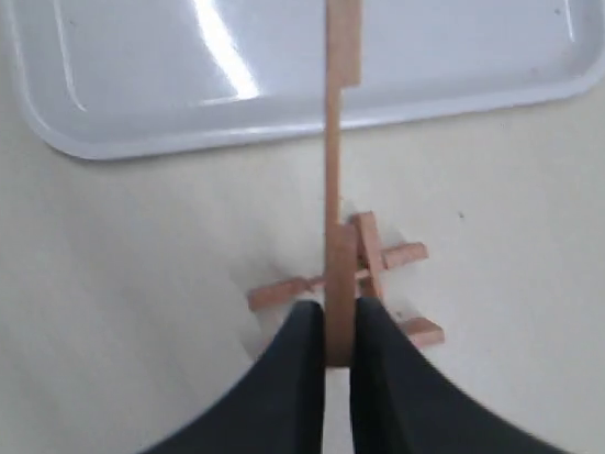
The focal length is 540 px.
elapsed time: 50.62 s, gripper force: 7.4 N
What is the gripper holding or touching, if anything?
A reddish-brown wooden-looking piece
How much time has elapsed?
The elapsed time is 50.62 s.
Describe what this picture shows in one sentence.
A dark gripper holds a long reddish-brown piece above a pale surface, with several similar pieces lying below it and part of a light grey tray at the top.
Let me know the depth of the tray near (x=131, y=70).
22.9 cm
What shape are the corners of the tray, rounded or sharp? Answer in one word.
Rounded
